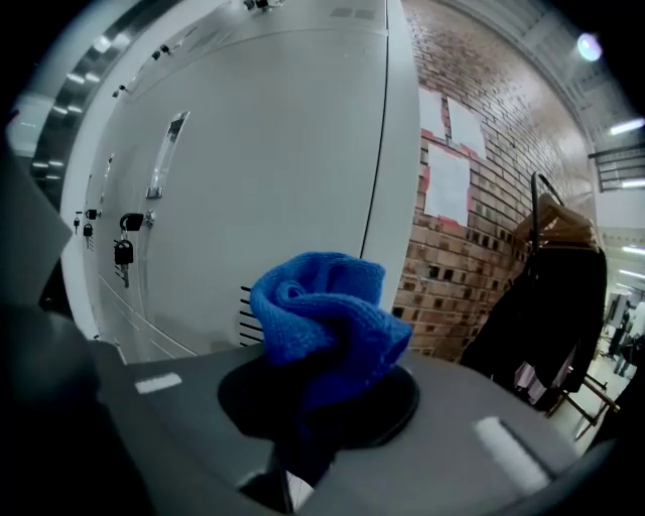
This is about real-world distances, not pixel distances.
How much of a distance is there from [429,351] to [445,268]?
392 mm

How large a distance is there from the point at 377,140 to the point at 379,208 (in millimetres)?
51

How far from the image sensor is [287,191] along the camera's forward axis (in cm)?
9.9

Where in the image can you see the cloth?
(326,312)

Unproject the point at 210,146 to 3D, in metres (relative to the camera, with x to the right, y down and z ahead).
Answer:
(-0.101, -0.099, 0.099)

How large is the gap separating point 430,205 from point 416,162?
52.3 centimetres

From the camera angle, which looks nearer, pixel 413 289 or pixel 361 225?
pixel 361 225

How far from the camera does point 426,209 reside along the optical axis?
0.480 m

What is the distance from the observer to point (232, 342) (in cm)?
11.7

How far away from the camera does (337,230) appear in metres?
0.099

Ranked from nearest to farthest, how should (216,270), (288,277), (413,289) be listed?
(288,277) < (216,270) < (413,289)

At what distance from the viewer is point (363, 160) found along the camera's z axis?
9.2 centimetres

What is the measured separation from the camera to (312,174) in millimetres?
96

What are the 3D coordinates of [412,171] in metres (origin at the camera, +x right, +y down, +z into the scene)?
(0.062, -0.060, 0.090)

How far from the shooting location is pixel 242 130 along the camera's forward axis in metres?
0.095

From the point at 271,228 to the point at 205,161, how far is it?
93mm

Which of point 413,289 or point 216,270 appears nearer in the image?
point 216,270

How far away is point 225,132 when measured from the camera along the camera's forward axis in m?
0.096
